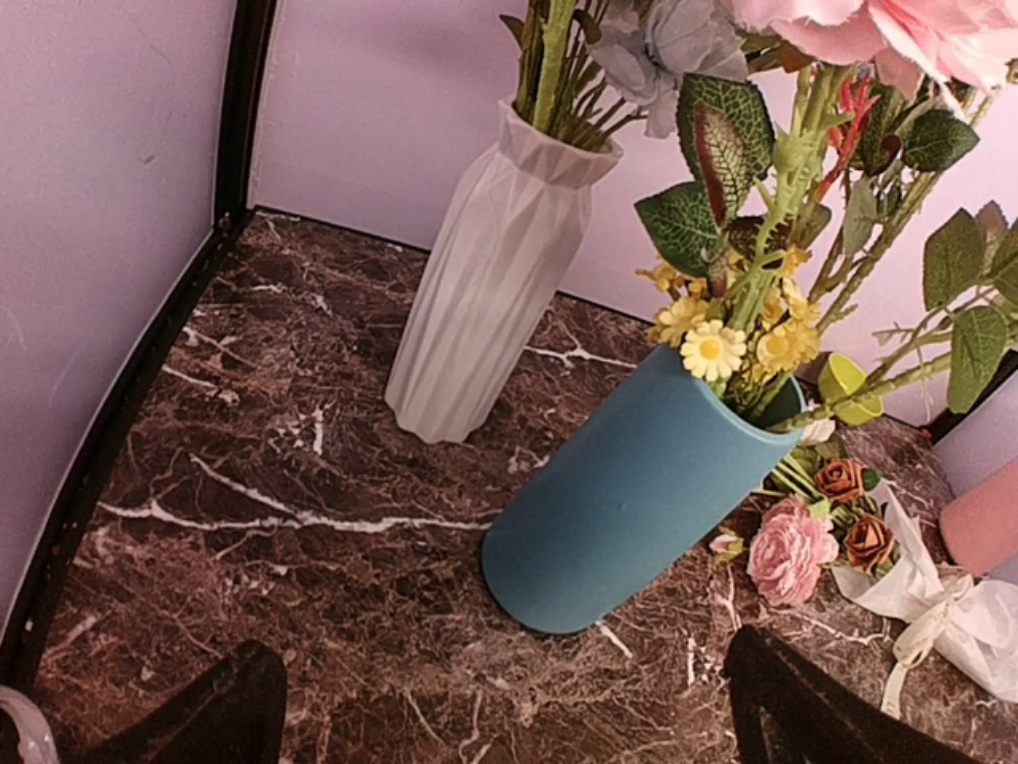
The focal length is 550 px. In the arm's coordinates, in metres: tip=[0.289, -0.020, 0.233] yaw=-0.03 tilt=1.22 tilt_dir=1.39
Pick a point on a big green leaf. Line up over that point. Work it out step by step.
Big green leaf: at (971, 370)
Going straight down, the gripper lands at: (354, 754)
Error right in the image ≈ 0.128 m
Error up in the image ≈ 0.063 m
Image right, in the arm's axes = (cos(yaw), sin(yaw)) = (cos(-0.03), sin(-0.03)) = (1.000, -0.030)
Image up, in the arm's axes = (-sin(yaw), cos(yaw)) = (0.030, 1.000)
Move = error right × image right + error up × image up = 0.128 × (1.000, -0.030) + 0.063 × (0.030, 1.000) = (0.130, 0.059) m
Target = tip + move = (0.289, -0.020) + (0.130, 0.059) = (0.419, 0.039) m
Length of the move = √(0.130² + 0.059²) = 0.143 m
Already lined up (within 0.02 m)? 0.143 ≥ 0.02, so no
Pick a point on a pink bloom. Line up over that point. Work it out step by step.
Pink bloom: at (789, 549)
Going straight down, the gripper lands at: (354, 754)
Error right in the image ≈ 0.306 m
Error up in the image ≈ 0.141 m
Image right, in the arm's axes = (cos(yaw), sin(yaw)) = (cos(-0.03), sin(-0.03)) = (1.000, -0.030)
Image up, in the arm's axes = (-sin(yaw), cos(yaw)) = (0.030, 1.000)
Move = error right × image right + error up × image up = 0.306 × (1.000, -0.030) + 0.141 × (0.030, 1.000) = (0.310, 0.132) m
Target = tip + move = (0.289, -0.020) + (0.310, 0.132) = (0.599, 0.112) m
Length of the move = √(0.310² + 0.132²) = 0.337 m
Already lined up (within 0.02 m)? 0.337 ≥ 0.02, so no
